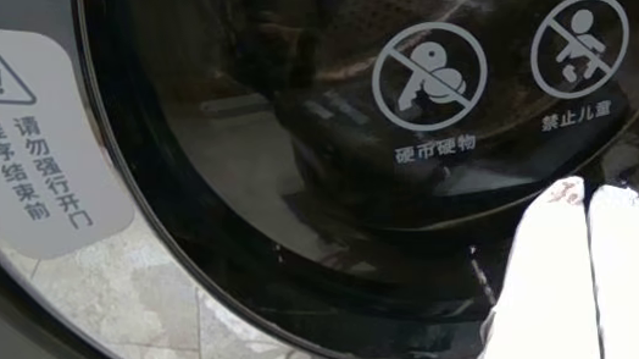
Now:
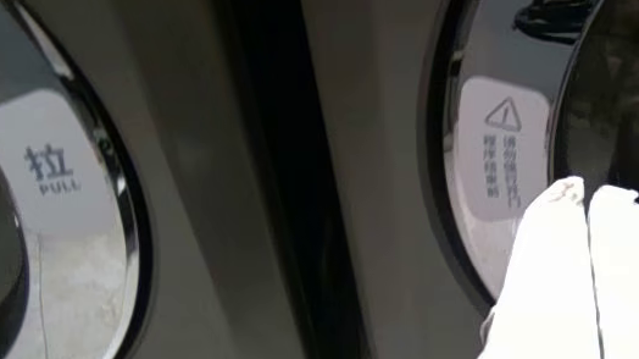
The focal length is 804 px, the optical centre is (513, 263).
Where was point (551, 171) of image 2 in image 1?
[122, 156]
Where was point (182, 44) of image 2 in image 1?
out of view
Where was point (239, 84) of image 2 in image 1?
out of view
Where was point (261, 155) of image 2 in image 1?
out of view
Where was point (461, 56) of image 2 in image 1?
out of view
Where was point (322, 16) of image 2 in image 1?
out of view
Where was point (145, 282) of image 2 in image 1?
out of view
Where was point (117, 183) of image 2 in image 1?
out of view
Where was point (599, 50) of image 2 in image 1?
out of view
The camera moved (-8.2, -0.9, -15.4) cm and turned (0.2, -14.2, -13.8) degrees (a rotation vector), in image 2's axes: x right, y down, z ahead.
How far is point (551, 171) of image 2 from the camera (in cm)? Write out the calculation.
Match in image 1: (122, 156)
Lens distortion: small
Without the rotation = (122, 156) rotated by (-0.2, 14.2, 13.8) degrees = (377, 107)
Parallax in x = 377 - 551 = -174 px
Pixels from centre = 377 - 513 = -136 px
Depth = (focal length * move right - pixels from centre * move ahead) / parallax = (804 * (-8.2) - (-136) * (-15.4)) / (-174) = (-6592.8 - 2094.4) / (-174) = -8687.2 / (-174) = 49.9 cm
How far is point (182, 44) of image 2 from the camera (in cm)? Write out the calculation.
Match in image 1: out of view, so can't triangulate
Estimated depth: about 45.2 cm
